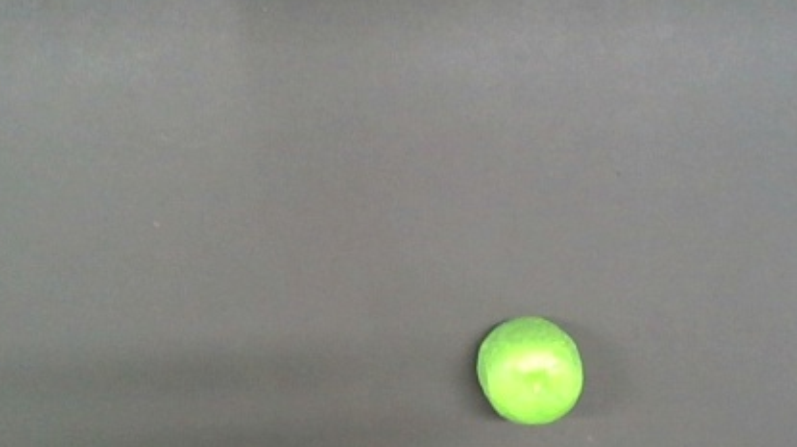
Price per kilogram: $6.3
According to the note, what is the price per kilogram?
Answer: $6.3
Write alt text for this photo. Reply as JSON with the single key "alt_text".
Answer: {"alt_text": "A round, bright green fruit on a plain grey surface"}
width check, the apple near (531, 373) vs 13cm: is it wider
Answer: Nope
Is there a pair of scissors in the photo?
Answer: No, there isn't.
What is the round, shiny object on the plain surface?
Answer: A green fruit, probably an apple
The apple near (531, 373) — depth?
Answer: 50cm
